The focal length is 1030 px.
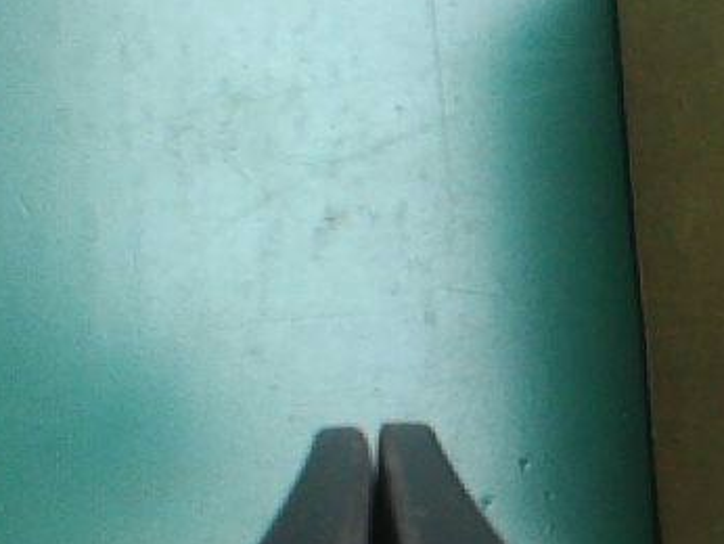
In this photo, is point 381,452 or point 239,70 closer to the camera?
point 381,452

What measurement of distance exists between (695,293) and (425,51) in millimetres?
89

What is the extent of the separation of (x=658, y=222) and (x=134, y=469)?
0.142 meters

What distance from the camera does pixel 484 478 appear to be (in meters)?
0.258

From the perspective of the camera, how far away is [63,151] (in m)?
0.234

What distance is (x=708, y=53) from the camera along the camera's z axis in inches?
9.45

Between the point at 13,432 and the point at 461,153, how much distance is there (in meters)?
0.125

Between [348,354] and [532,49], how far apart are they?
0.094 m

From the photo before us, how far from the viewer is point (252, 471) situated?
242 mm

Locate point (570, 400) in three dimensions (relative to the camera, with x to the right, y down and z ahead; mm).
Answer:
(53, 33, 266)

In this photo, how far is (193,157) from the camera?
0.795 feet

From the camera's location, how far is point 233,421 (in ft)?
0.793

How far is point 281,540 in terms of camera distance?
9.1 centimetres

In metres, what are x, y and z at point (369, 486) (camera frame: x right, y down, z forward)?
(0.001, 0.021, 0.101)

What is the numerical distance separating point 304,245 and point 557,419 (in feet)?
0.259

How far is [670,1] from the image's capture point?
25.3 centimetres

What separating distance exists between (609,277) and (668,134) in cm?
4.0

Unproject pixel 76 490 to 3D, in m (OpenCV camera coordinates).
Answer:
(-0.063, 0.048, 0.231)

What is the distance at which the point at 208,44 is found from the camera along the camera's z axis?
24.5 cm

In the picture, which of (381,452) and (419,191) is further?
(419,191)
